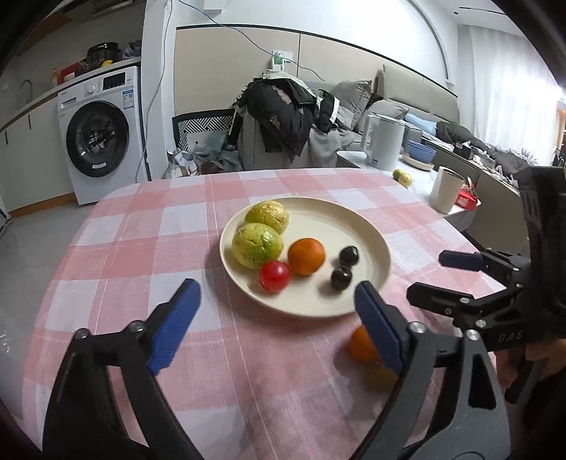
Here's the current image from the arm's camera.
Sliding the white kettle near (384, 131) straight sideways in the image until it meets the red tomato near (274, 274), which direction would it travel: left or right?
left

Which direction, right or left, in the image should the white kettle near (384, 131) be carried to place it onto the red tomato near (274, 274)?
left

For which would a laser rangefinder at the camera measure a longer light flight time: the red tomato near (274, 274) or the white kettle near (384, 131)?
the white kettle

